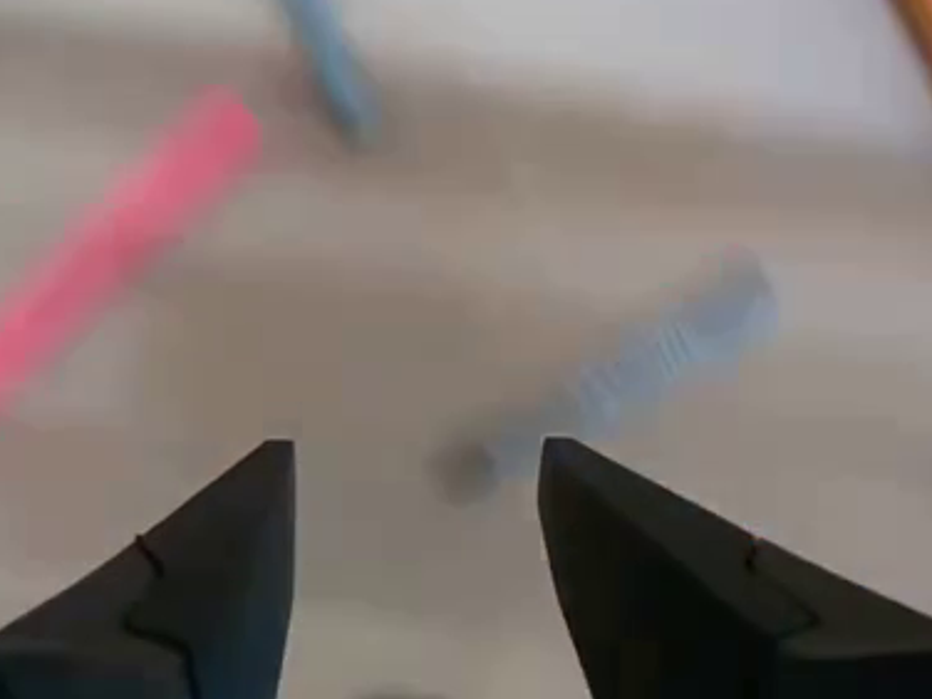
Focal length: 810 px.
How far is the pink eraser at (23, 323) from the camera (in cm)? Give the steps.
Physical size ≈ 1.8 cm
Endpoints: (2, 301), (56, 356)
Apparent size = √((56 - 2)² + (356 - 301)²) = 77 px
Distance = focal length × physical size / apparent size = 810 × 1.8 / 77 = 18.9 cm
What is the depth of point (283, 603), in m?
0.094
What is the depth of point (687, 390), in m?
0.195
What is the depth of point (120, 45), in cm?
17.4
